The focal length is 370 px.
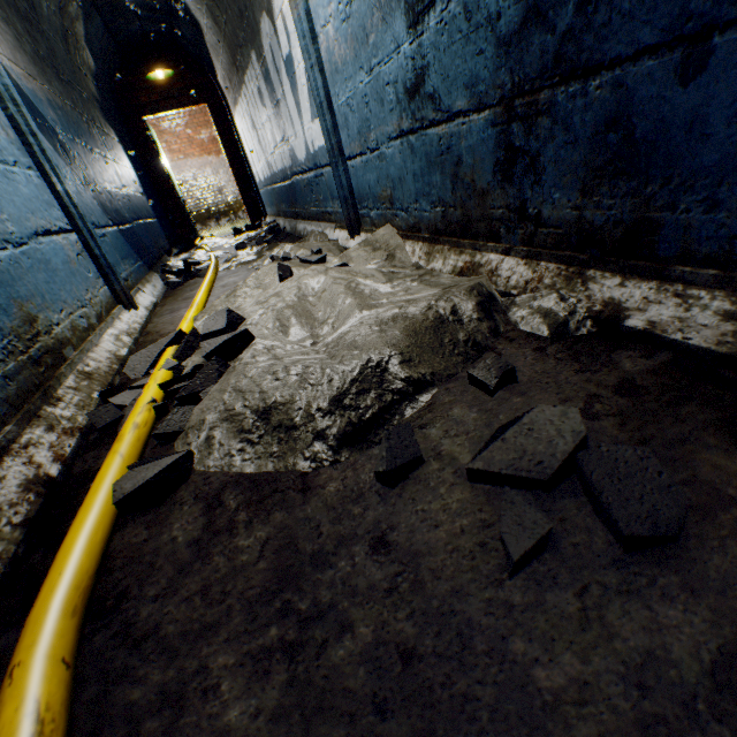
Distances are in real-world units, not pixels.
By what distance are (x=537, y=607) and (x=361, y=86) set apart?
91.7 inches

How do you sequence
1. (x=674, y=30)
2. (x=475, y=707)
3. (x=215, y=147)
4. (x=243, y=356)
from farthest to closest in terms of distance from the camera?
1. (x=215, y=147)
2. (x=243, y=356)
3. (x=674, y=30)
4. (x=475, y=707)

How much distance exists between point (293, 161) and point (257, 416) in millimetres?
3649

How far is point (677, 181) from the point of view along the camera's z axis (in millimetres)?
822

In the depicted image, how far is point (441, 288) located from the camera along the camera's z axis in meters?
1.44

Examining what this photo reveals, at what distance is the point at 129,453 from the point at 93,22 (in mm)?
6413

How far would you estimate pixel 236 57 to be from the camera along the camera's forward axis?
4320 mm

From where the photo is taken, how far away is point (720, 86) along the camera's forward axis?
27.6 inches

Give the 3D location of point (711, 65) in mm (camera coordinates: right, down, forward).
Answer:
(653, -578, 702)

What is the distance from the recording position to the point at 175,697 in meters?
0.50

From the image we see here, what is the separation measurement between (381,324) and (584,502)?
0.76 meters

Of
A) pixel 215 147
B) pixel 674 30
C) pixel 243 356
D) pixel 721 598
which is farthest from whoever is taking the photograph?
pixel 215 147

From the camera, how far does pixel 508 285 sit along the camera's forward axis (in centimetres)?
135

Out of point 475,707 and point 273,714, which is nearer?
point 475,707

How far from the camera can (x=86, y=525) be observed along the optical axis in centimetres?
76

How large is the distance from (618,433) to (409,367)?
0.49 metres

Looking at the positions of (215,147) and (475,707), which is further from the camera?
(215,147)

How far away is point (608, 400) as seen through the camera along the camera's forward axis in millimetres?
796

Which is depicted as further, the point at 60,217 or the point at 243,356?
the point at 60,217

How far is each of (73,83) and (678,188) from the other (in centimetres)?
518

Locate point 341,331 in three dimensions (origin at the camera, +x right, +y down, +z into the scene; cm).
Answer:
(-10, -14, 137)

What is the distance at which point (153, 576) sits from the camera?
685mm

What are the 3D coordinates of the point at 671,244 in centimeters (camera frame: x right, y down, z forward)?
(73, -30, 88)
